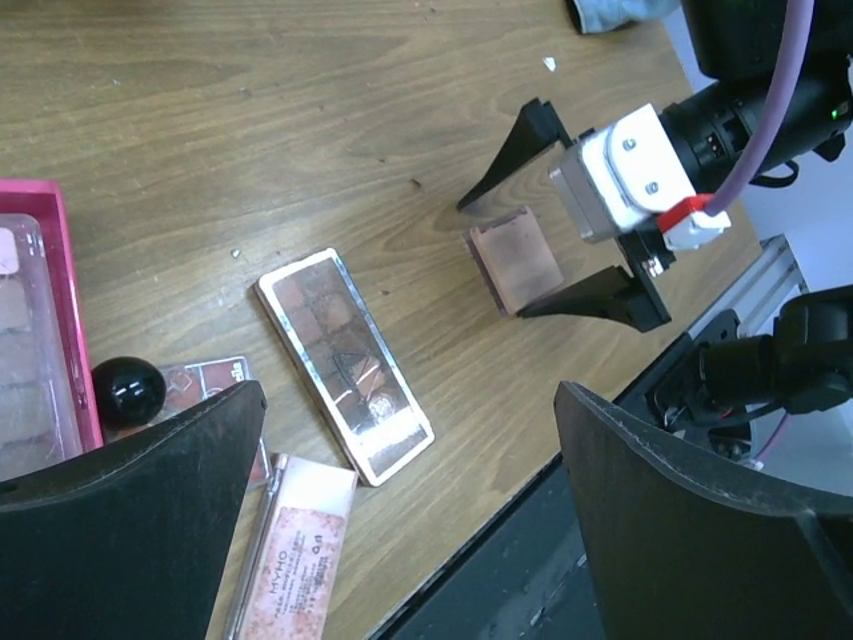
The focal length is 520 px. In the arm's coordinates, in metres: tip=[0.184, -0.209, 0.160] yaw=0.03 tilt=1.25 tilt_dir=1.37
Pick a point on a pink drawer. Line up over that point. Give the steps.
Pink drawer: pixel (40, 332)
Spot straight below the gripper: (258, 434)
Error right in the picture: about -0.096 m
Error up in the picture: about 0.031 m
Picture right, in the arm's axes = (cos(yaw), sin(yaw)) = (cos(0.03), sin(0.03)) = (1.000, 0.030)
Picture up, in the arm's axes = (-sin(yaw), cos(yaw)) = (-0.030, 1.000)
Move = error right * picture right + error up * picture up = -0.096 * (1.000, 0.030) + 0.031 * (-0.030, 1.000) = (-0.097, 0.028) m
Goal = tip + move = (0.184, -0.209) + (-0.097, 0.028) = (0.087, -0.181) m
Length of the move = sqrt((-0.097)^2 + 0.028^2) = 0.101 m
Lined up already (within 0.02 m)? 0.101 >= 0.02, so no
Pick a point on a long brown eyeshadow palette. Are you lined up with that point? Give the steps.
Long brown eyeshadow palette: pixel (344, 363)
Spot straight below the gripper: (258, 434)
Error right in the picture: about 0.041 m
Error up in the picture: about 0.040 m
Picture right, in the arm's axes = (cos(yaw), sin(yaw)) = (cos(0.03), sin(0.03)) = (1.000, 0.030)
Picture up, in the arm's axes = (-sin(yaw), cos(yaw)) = (-0.030, 1.000)
Move = error right * picture right + error up * picture up = 0.041 * (1.000, 0.030) + 0.040 * (-0.030, 1.000) = (0.040, 0.041) m
Goal = tip + move = (0.184, -0.209) + (0.040, 0.041) = (0.224, -0.168) m
Length of the move = sqrt(0.040^2 + 0.041^2) = 0.057 m
Lined up (within 0.02 m)? 0.057 >= 0.02, so no
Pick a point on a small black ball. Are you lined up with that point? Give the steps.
Small black ball: pixel (129, 390)
Spot straight below the gripper: (258, 434)
Error right in the picture: about -0.063 m
Error up in the picture: about 0.011 m
Picture right, in the arm's axes = (cos(yaw), sin(yaw)) = (cos(0.03), sin(0.03)) = (1.000, 0.030)
Picture up, in the arm's axes = (-sin(yaw), cos(yaw)) = (-0.030, 1.000)
Move = error right * picture right + error up * picture up = -0.063 * (1.000, 0.030) + 0.011 * (-0.030, 1.000) = (-0.063, 0.009) m
Goal = tip + move = (0.184, -0.209) + (-0.063, 0.009) = (0.121, -0.200) m
Length of the move = sqrt((-0.063)^2 + 0.009^2) = 0.064 m
Lined up (within 0.02 m)? 0.064 >= 0.02, so no
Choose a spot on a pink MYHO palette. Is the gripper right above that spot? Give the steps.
Pink MYHO palette: pixel (300, 546)
Spot straight below the gripper: (258, 434)
Error right in the picture: about 0.023 m
Error up in the picture: about -0.054 m
Picture right, in the arm's axes = (cos(yaw), sin(yaw)) = (cos(0.03), sin(0.03)) = (1.000, 0.030)
Picture up, in the arm's axes = (-sin(yaw), cos(yaw)) = (-0.030, 1.000)
Move = error right * picture right + error up * picture up = 0.023 * (1.000, 0.030) + (-0.054) * (-0.030, 1.000) = (0.025, -0.053) m
Goal = tip + move = (0.184, -0.209) + (0.025, -0.053) = (0.209, -0.262) m
Length of the move = sqrt(0.025^2 + (-0.053)^2) = 0.059 m
Lined up (within 0.02 m)? 0.059 >= 0.02, so no
